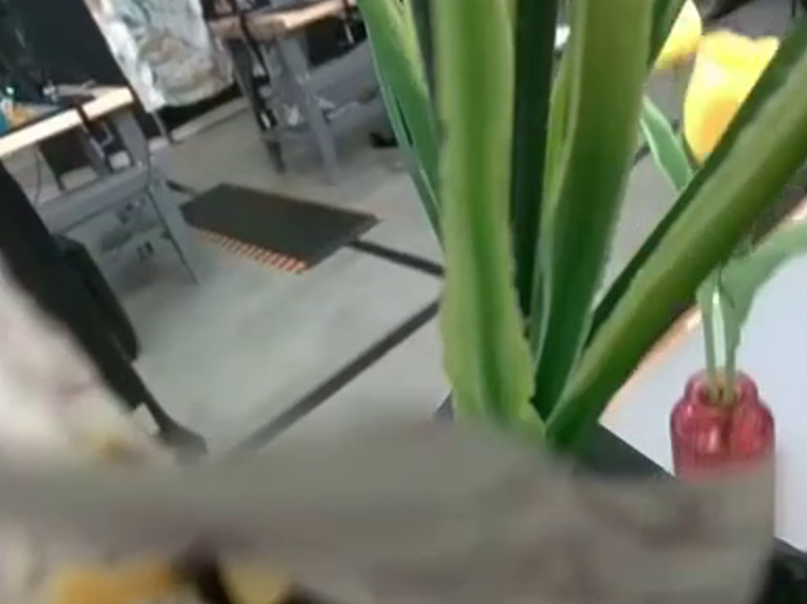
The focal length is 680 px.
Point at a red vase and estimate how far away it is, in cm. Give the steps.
Pixel: (722, 431)
Edges: (672, 423), (774, 423)
Apparent size = 774 - 672 = 102 px
Actual size ~ 5.0 cm
Distance from the camera = focal length * actual size / apparent size = 680 * 5.0 / 102 = 33.3 cm
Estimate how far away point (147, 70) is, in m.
5.035
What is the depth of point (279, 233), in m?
3.311
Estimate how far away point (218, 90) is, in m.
5.167
